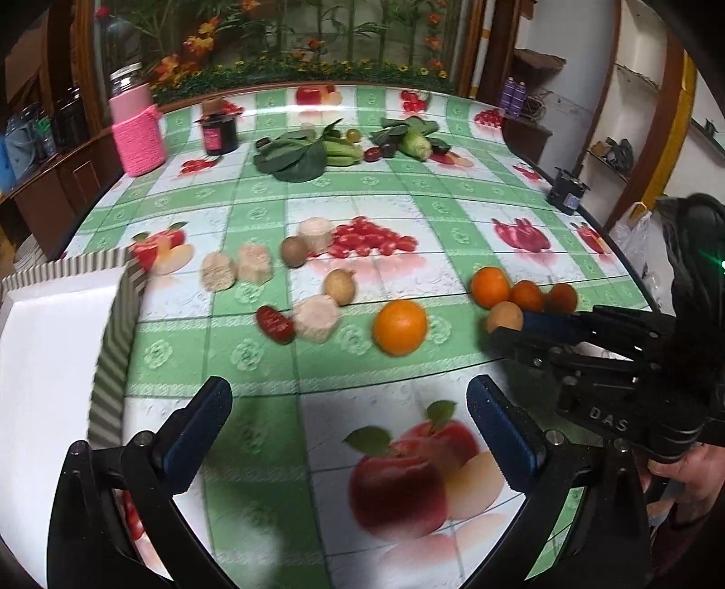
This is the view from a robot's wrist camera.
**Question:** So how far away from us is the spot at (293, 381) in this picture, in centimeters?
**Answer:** Roughly 15.6 centimetres

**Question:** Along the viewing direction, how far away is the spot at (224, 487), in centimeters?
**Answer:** Roughly 11.1 centimetres

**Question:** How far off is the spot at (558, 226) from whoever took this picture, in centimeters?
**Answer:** Roughly 31.0 centimetres

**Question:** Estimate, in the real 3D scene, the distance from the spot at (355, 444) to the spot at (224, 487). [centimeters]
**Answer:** Roughly 7.6 centimetres

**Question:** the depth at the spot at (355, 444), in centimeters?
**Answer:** Roughly 13.4 centimetres

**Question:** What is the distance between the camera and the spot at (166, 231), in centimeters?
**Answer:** Roughly 23.5 centimetres

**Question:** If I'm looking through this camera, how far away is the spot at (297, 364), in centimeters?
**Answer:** Roughly 16.4 centimetres

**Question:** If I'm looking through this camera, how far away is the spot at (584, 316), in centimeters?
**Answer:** Roughly 13.7 centimetres

